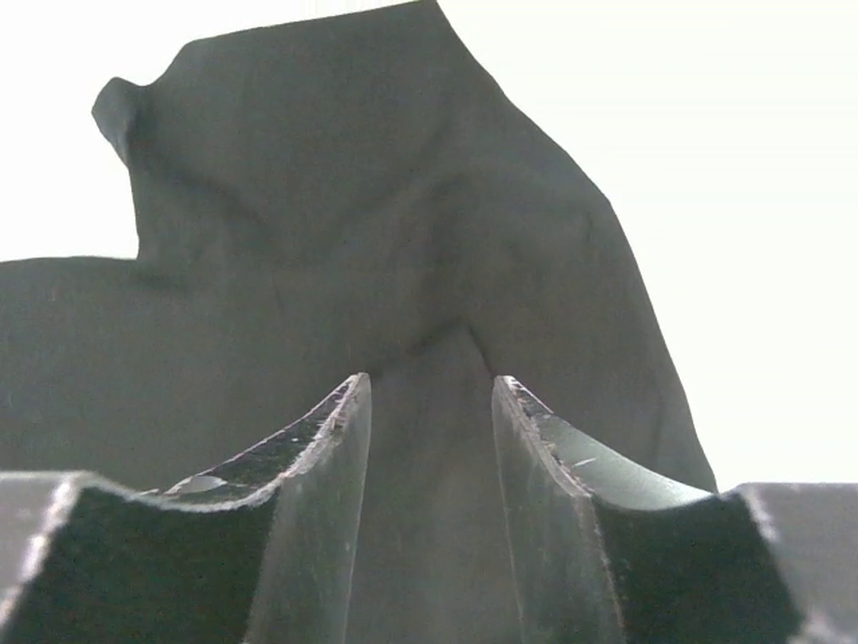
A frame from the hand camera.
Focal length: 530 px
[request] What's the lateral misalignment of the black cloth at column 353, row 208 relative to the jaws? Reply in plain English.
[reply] Roughly 1.5 inches to the left for the black cloth at column 353, row 208.
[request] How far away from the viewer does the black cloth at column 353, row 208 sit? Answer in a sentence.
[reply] I'd say 10.2 inches.
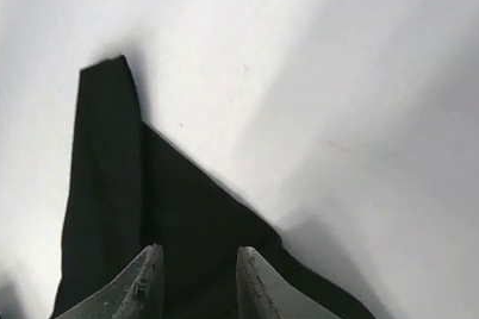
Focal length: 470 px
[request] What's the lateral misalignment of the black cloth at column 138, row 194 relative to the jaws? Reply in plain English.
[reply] Roughly 1.3 inches to the left for the black cloth at column 138, row 194.
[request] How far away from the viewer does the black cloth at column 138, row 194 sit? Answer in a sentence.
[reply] I'd say 9.5 inches.
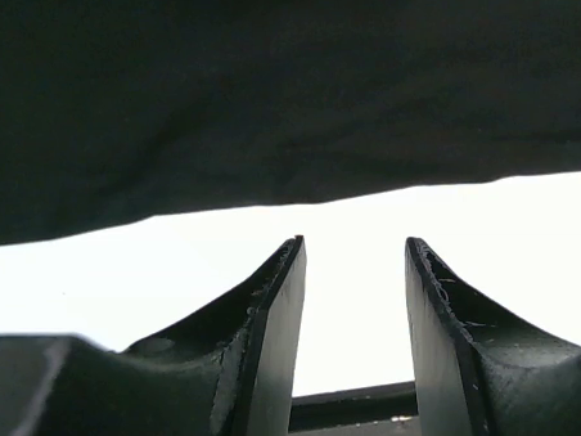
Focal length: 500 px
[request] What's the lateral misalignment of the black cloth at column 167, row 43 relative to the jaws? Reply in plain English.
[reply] Roughly 3.1 inches to the left for the black cloth at column 167, row 43.
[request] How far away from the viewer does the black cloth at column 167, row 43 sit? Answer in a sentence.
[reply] I'd say 8.4 inches.
